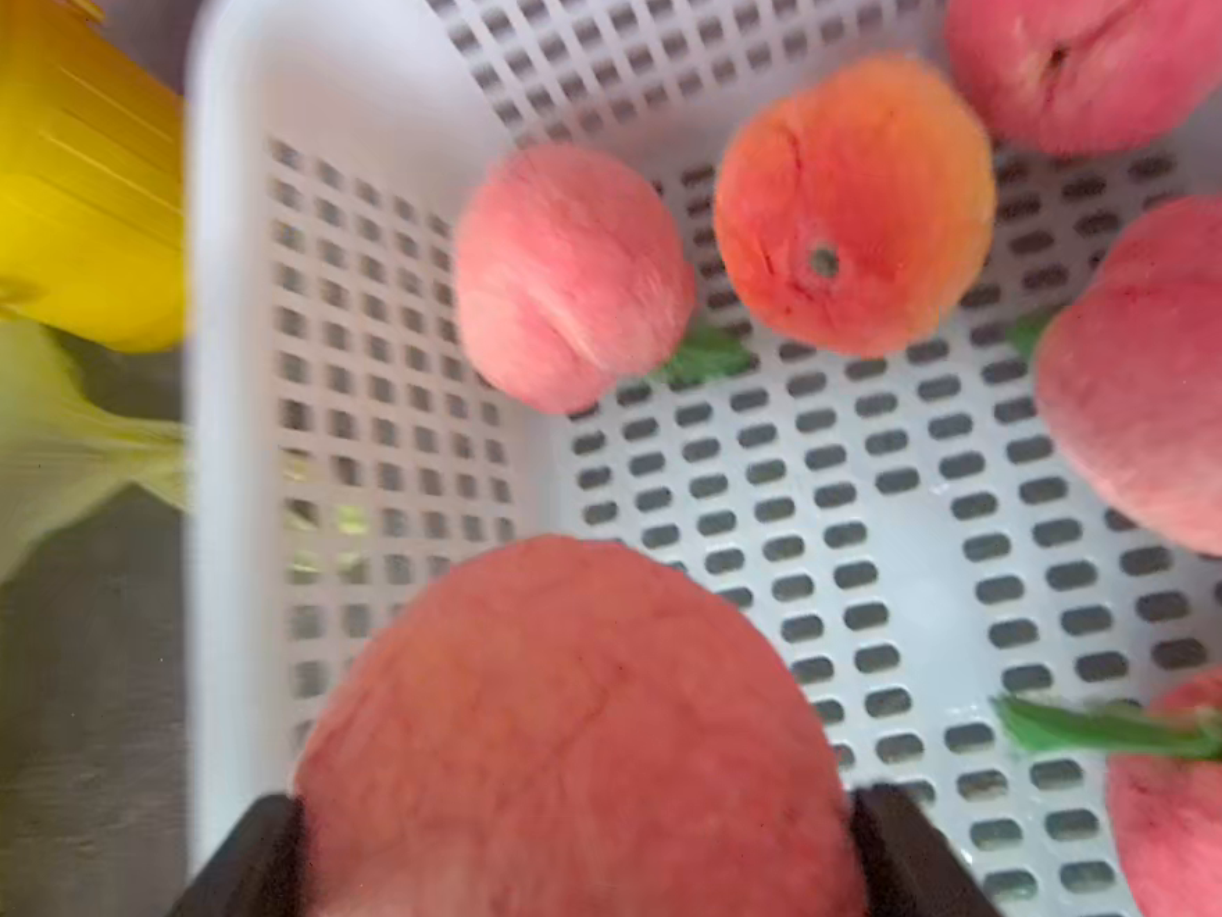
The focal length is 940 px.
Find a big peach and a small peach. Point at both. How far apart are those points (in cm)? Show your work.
Big peach: at (579, 846), depth ≈ 7.9 cm
Small peach: at (854, 203), depth ≈ 20.9 cm
Offset across the image ≈ 9.2 cm
Depth offset = 20.9 - 7.9 = 13.0 cm
Straight-line distance = √(offset across the image² + depth offset²) = √(9.2² + 13.0²) = 15.9 cm
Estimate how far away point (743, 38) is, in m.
0.266
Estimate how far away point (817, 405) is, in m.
0.259
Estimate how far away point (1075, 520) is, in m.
0.229
